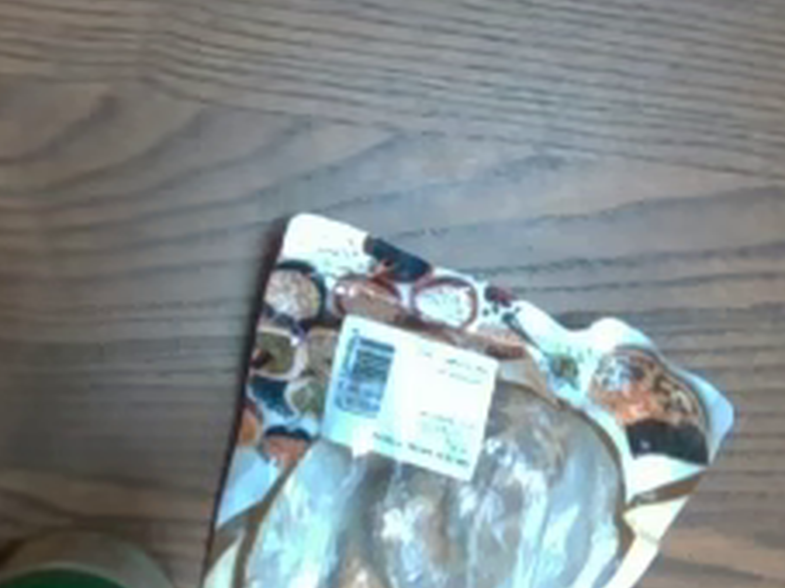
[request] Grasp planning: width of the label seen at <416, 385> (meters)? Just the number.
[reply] 0.048
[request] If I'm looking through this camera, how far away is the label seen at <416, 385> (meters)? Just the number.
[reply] 0.340
